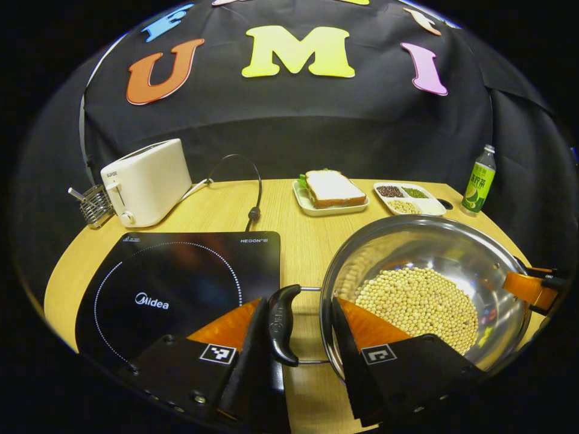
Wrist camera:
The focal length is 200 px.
Estimate how far from the lens the spot at pixel (251, 263) is. (Unit: m) Answer in JSON.
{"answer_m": 0.206}
From the camera's point of view, which is nearer: the spot at pixel (150, 205) or the spot at pixel (394, 127)? Answer in JSON.
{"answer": "spot at pixel (150, 205)"}
Estimate the camera's range to the spot at pixel (341, 309). (Unit: m) Answer in JSON.
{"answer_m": 0.118}
